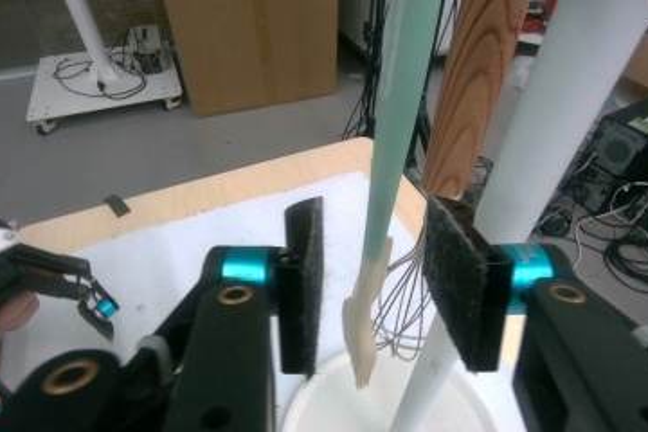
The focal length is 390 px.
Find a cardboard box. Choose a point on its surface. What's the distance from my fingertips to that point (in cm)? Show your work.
Where the fingertips would meet: pixel (366, 237), depth ~ 11.2 cm
Cardboard box: pixel (252, 47), depth ~ 174.6 cm
Ahead = object depth - fingertip depth = 174.6 - 11.2 = 163.4 cm
Right of the fingertips ~ -37.8 cm
Down from the fingertips ~ -75.5 cm
Straight-line distance = sqrt(ahead**2 + right**2 + down**2) = sqrt(163.4**2 + (-37.8)**2 + (-75.5)**2) = 183.9 cm
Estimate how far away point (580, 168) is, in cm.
144.8
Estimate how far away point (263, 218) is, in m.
0.57
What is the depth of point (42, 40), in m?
2.08
